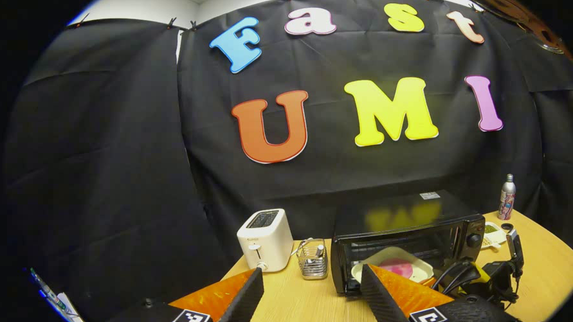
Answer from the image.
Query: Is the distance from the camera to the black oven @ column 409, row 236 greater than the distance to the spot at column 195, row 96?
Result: no
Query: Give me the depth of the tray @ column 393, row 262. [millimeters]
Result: 348 millimeters
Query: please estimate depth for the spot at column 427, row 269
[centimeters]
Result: 28.4 centimeters
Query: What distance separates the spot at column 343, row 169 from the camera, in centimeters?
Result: 70.1 centimeters
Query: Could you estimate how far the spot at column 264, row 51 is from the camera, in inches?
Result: 30.2 inches
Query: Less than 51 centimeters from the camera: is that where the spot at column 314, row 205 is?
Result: no
